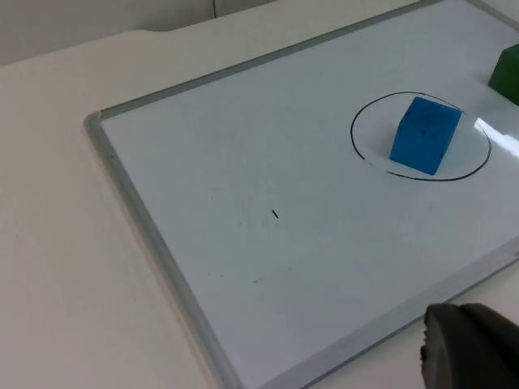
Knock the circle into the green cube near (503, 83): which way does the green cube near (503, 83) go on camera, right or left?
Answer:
Right
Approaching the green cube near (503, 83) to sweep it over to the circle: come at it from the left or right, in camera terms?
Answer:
Right
